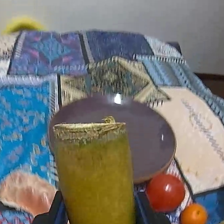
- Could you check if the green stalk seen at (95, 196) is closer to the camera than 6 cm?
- no
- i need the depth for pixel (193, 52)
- 177.5 cm
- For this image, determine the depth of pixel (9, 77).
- 42.4 cm
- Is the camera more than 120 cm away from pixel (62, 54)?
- no
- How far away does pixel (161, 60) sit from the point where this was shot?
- 59.7 cm
